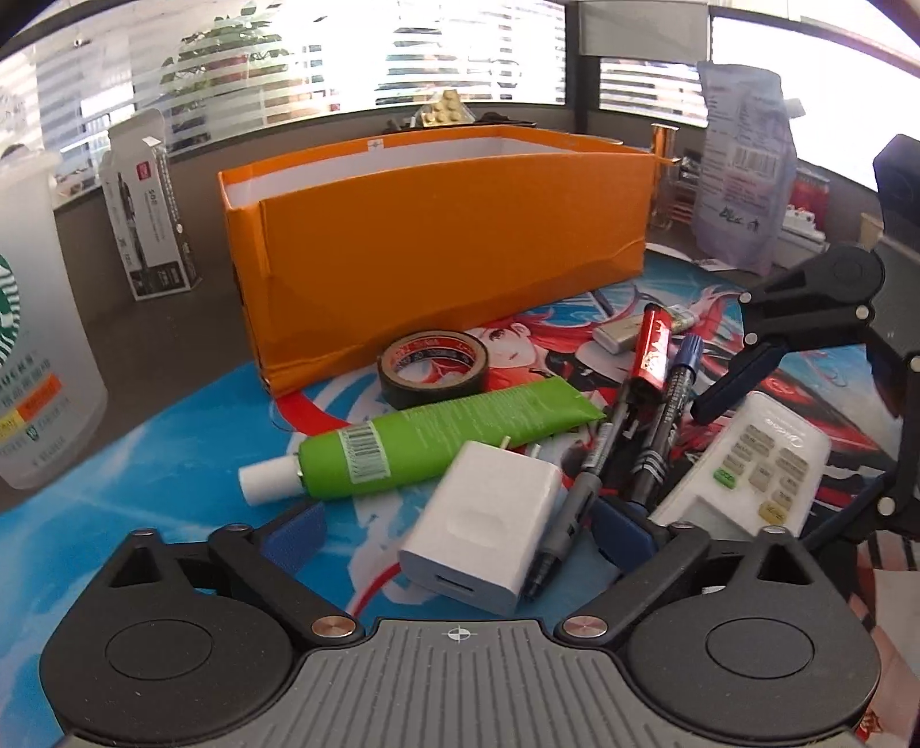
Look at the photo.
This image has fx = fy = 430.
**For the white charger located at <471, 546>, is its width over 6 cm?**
no

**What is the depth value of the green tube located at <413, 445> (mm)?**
169 mm

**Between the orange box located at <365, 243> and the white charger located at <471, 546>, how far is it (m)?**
0.146 m

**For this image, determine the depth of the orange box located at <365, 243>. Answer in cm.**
19.3 cm

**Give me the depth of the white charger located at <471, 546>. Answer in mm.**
124 mm

